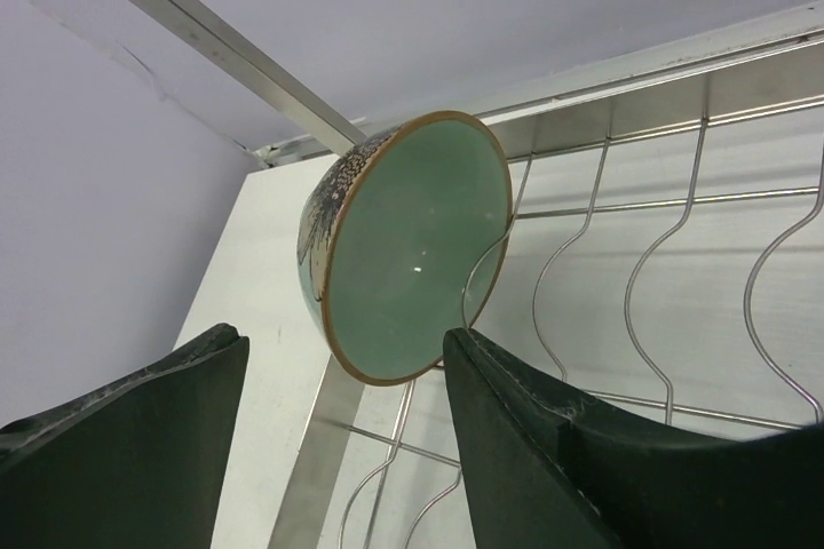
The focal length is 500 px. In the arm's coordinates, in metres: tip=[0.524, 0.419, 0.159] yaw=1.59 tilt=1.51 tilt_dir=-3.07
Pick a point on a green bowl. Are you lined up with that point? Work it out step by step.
Green bowl: at (409, 203)
Where the gripper would land if lowered vertically: (551, 443)
Offset right in the image ≈ -0.006 m
Offset up in the image ≈ 0.094 m
Image right, in the arm's axes = (cos(yaw), sin(yaw)) = (cos(1.59), sin(1.59)) = (-0.019, 1.000)
Image up, in the arm's axes = (-sin(yaw), cos(yaw)) = (-1.000, -0.019)
Move = offset right × image right + offset up × image up = -0.006 × (-0.019, 1.000) + 0.094 × (-1.000, -0.019) = (-0.094, -0.008) m
New position = tip + move = (0.524, 0.419) + (-0.094, -0.008) = (0.430, 0.411) m
Distance to move = √((-0.094)² + (-0.008)²) = 0.094 m
Lined up (within 0.02 m)? 0.094 ≥ 0.02, so no
